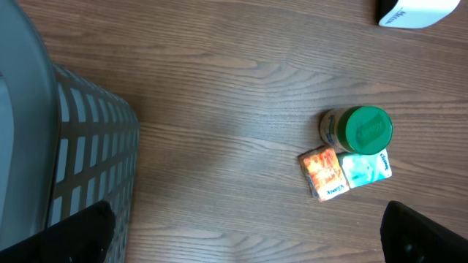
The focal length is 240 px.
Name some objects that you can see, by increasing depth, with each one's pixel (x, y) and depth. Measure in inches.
gray plastic basket: [69, 144], 5.8 in
jar with green lid: [365, 130], 12.2 in
orange packet: [321, 166], 14.3 in
light blue packet: [359, 170], 14.5 in

